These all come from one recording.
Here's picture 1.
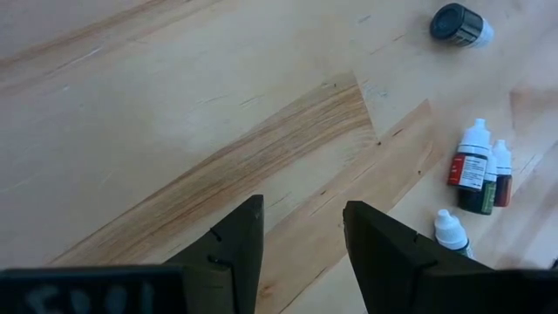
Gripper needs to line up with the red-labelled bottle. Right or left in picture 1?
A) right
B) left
A) right
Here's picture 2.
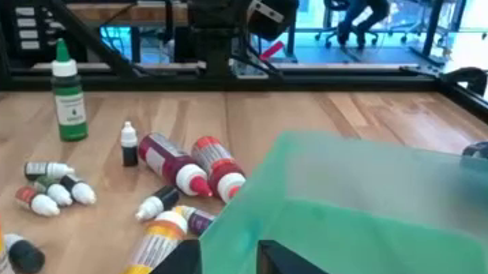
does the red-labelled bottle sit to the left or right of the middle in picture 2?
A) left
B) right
A) left
